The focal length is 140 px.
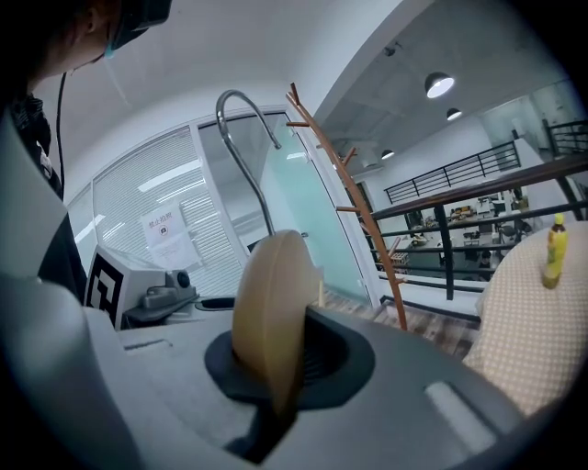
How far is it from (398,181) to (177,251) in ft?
26.645

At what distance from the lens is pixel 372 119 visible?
11.866 feet

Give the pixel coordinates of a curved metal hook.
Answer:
[221, 116]

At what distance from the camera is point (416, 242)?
21.426 ft

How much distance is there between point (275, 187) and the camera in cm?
238.7

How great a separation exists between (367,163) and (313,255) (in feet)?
11.844

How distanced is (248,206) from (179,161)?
123.73 inches

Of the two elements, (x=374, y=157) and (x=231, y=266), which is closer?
(x=231, y=266)

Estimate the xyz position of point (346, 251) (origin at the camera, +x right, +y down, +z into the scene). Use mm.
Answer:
(555, 186, 1420)

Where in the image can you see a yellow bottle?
(553, 247)

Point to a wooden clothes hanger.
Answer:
(269, 312)

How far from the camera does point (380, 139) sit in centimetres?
449.5

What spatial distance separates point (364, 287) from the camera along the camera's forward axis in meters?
1.378

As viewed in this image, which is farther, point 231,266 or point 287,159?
point 287,159

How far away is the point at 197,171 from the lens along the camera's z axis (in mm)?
889

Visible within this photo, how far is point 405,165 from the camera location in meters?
4.976

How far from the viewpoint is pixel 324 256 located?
6.072 ft

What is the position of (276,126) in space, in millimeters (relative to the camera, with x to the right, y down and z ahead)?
(-225, -1322, 1435)

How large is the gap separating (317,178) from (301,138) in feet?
1.493

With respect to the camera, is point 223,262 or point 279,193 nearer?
point 223,262
